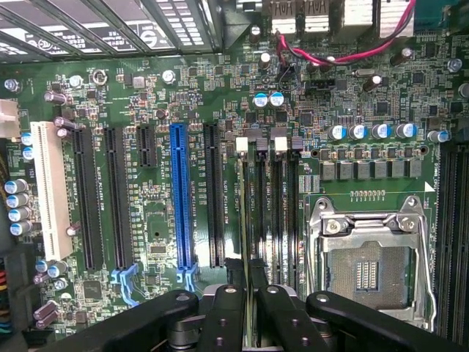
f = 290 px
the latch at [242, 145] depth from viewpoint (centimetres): 16.3
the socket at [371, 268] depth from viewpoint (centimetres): 18.4
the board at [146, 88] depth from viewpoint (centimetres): 17.9
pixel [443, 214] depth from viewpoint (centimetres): 17.8
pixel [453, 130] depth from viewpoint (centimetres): 17.4
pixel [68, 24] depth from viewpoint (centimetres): 13.2
